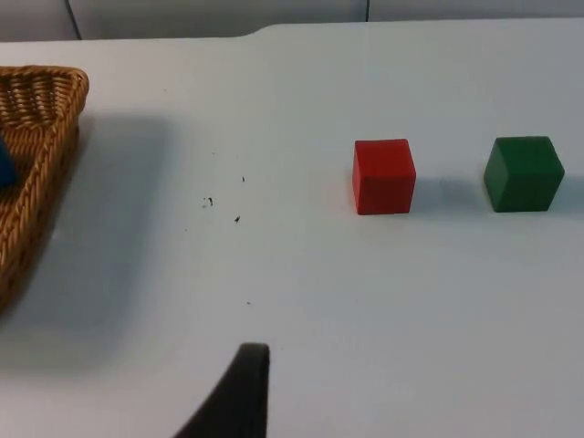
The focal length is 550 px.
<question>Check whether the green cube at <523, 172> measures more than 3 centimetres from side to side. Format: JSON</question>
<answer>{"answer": true}</answer>
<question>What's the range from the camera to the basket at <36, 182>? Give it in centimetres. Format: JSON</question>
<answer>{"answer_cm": 46.9}</answer>
